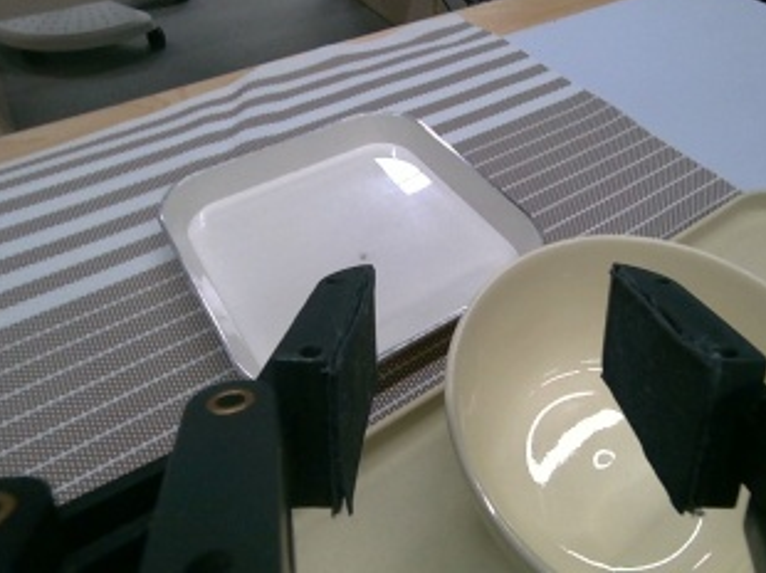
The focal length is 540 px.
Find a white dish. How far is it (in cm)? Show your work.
Location: (357, 196)
Endpoints: (206, 305), (476, 170)
Span in pixels = √((476 - 206)² + (305 - 170)²) = 302 px
Actual span ≈ 15.1 cm
Distance = focal length × actual span / span in pixels = 540 × 15.1 / 302 = 27.0 cm
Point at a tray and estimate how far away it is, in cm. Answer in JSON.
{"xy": [413, 529], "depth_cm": 18.3}
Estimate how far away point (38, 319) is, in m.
0.236
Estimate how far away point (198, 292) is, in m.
0.233
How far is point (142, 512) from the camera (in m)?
0.066
